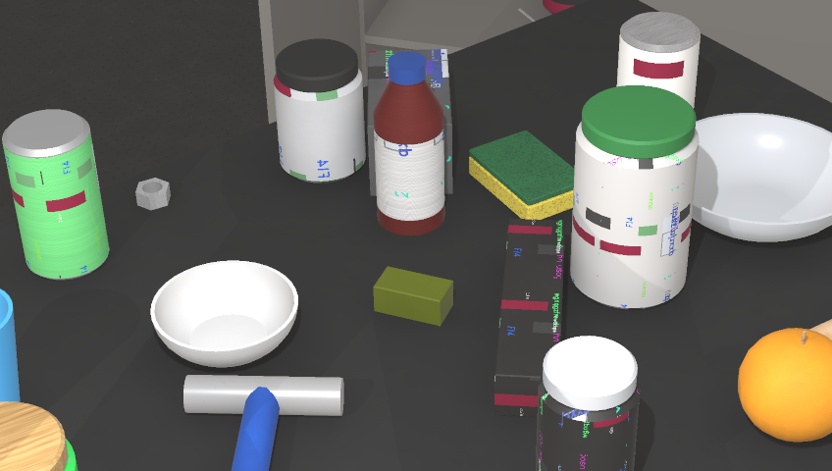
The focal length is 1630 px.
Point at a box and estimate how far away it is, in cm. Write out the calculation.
Location: (528, 312)
Opposite edges: (501, 315), (560, 320)
Size in pixels = sqrt((560 - 501)^2 + (320 - 315)^2) = 59 px
True size ≈ 4.3 cm
Distance from the camera = focal length * true size / size in pixels = 1630 * 4.3 / 59 = 118.8 cm
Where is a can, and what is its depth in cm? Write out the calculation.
Location: (56, 193)
Opposite edges: (41, 110), (74, 277)
Size in pixels = sqrt((74 - 41)^2 + (277 - 110)^2) = 170 px
True size ≈ 13.3 cm
Distance from the camera = focal length * true size / size in pixels = 1630 * 13.3 / 170 = 127.5 cm
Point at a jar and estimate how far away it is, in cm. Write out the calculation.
Location: (320, 110)
Opposite edges: (316, 39), (322, 182)
Size in pixels = sqrt((322 - 316)^2 + (182 - 39)^2) = 143 px
True size ≈ 12.1 cm
Distance from the camera = focal length * true size / size in pixels = 1630 * 12.1 / 143 = 137.9 cm
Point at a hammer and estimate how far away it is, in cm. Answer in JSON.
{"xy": [261, 407], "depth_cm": 112.3}
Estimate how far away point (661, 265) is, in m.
1.217
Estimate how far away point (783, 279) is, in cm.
127.1
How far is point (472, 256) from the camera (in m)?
1.303
